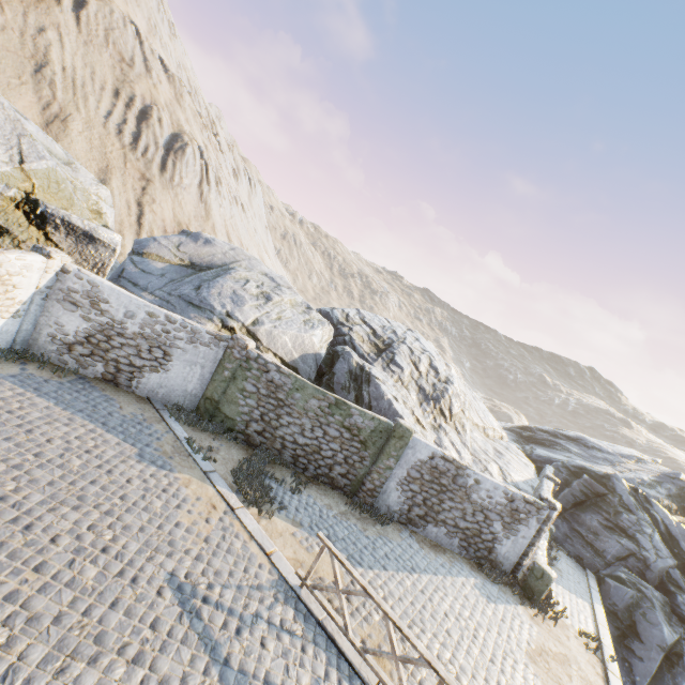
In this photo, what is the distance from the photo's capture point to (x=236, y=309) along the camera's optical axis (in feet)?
43.7

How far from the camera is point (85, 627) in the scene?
4934 mm

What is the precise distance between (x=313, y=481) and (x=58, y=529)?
7231mm

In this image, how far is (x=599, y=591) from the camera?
52.1 feet

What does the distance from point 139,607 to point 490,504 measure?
10.8 m

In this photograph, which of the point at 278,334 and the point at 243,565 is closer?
the point at 243,565

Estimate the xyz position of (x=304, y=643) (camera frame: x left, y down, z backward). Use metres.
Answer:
(0.70, 5.57, -6.34)

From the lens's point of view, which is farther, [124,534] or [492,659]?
[492,659]

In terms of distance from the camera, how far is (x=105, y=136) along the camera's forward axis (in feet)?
95.2

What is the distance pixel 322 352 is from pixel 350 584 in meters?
9.24

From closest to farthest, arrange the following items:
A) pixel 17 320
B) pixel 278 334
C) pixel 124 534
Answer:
pixel 124 534, pixel 17 320, pixel 278 334

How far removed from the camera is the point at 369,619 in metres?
7.59

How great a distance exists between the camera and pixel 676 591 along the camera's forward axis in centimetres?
1555

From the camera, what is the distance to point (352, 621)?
7309 mm

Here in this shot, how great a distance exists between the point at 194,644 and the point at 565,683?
9.61m

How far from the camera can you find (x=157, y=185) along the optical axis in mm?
31344

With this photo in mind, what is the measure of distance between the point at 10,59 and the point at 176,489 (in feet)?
117

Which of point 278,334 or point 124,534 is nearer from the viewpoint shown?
point 124,534

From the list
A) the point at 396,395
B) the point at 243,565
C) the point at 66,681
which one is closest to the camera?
the point at 66,681

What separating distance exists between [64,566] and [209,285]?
1024 cm

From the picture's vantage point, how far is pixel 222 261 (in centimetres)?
1703

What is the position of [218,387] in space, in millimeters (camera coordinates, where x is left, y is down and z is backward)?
(4213, 1550, -11672)

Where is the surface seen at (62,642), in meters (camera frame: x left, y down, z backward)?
(3.81, 4.08, -4.66)
